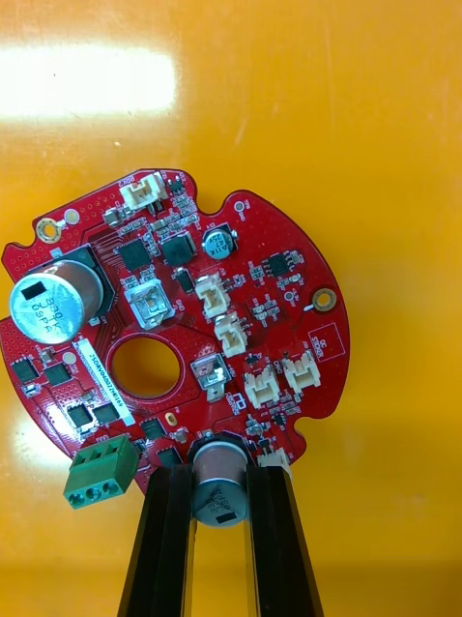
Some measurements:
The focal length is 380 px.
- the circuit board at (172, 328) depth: 10 centimeters.
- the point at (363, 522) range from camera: 15 centimeters.
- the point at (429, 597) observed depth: 16 centimeters.
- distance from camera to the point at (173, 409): 11 centimeters.
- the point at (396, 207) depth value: 11 centimeters.
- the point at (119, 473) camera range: 10 centimeters.
